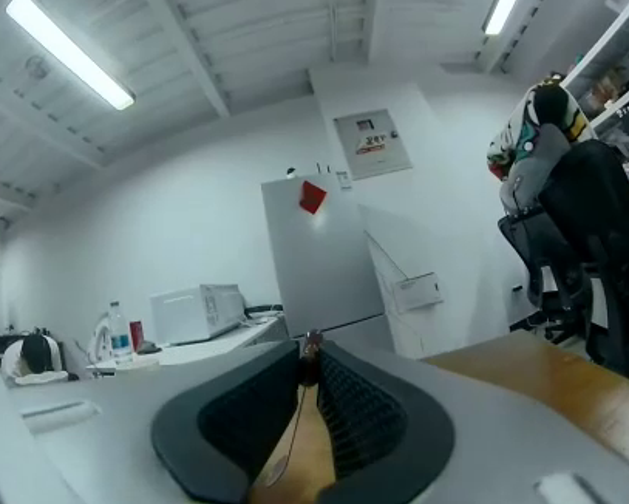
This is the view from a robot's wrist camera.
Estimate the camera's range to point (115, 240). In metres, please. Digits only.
1.97
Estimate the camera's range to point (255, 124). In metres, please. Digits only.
2.00
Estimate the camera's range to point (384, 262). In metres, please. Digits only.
1.54
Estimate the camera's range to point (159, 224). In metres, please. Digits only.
1.94
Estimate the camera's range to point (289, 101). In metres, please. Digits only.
2.01
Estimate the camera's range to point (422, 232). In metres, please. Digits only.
1.55
